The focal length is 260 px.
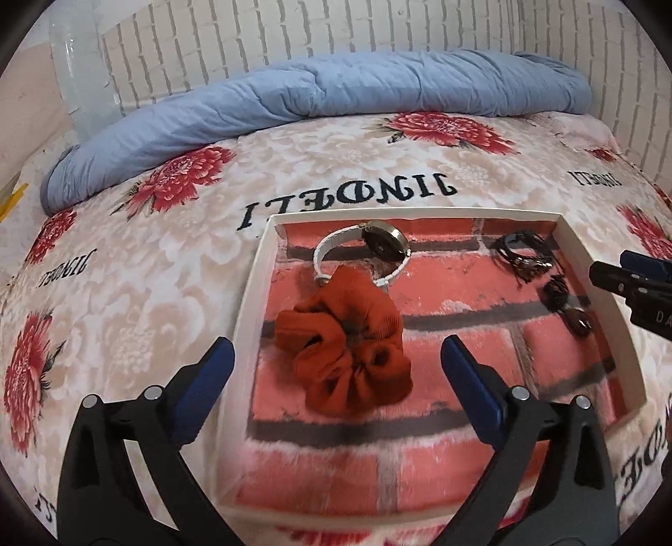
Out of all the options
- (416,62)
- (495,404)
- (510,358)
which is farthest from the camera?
(416,62)

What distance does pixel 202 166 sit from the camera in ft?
1.452

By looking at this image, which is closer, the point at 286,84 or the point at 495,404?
the point at 495,404

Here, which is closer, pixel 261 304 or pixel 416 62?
pixel 261 304

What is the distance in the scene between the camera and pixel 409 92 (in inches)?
19.85

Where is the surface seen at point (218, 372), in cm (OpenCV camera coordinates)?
(-4.9, 4.4, 9.5)

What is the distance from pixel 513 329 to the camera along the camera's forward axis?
17.1 centimetres

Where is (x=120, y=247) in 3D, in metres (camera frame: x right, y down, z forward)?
(-0.334, -0.031, 0.298)

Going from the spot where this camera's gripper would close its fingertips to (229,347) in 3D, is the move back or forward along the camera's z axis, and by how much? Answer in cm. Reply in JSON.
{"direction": "back", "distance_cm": 2.3}

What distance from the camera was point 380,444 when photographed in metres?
0.131

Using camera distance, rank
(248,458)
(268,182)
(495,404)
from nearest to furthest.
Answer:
(495,404) → (248,458) → (268,182)

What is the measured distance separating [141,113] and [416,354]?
0.886 metres

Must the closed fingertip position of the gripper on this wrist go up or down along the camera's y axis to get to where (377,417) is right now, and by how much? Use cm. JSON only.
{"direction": "down", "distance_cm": 6.0}

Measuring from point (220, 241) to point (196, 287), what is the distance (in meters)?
0.067

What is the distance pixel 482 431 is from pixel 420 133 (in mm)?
505

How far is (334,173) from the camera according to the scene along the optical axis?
347mm

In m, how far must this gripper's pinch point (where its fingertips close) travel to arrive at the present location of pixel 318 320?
0.020

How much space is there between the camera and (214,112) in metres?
0.480

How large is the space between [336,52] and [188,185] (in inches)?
31.06

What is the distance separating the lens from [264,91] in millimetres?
478

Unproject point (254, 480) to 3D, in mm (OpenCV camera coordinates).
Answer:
(-52, 135, 117)

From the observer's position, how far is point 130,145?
18.10 inches

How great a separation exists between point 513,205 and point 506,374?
23.4cm

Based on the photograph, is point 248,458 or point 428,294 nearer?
point 248,458

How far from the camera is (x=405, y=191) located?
12.11 inches

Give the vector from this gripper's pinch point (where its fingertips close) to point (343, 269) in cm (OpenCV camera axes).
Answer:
(0.5, -3.3, 3.0)

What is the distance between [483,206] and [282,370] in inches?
11.34
